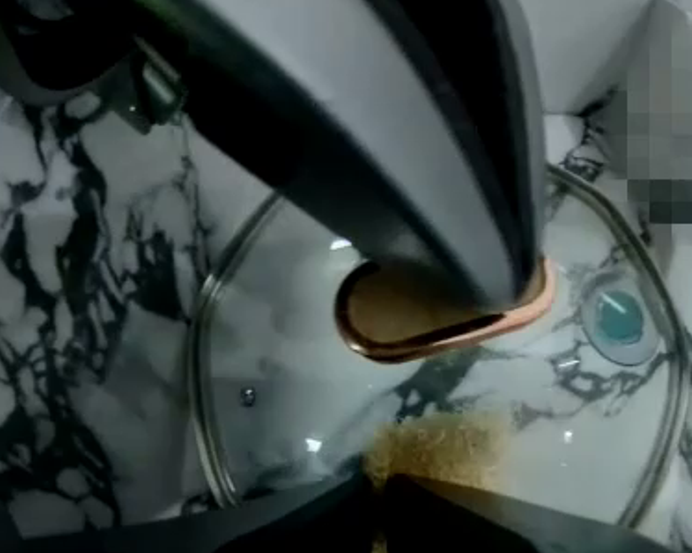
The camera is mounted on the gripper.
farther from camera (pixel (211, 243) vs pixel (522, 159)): Pixel (211, 243).
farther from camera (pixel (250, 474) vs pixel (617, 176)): Pixel (617, 176).
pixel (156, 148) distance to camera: 15.5 centimeters.
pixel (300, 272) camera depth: 18.7 centimeters.
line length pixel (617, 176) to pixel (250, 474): 34.1 centimeters.
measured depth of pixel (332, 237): 19.3 centimeters.
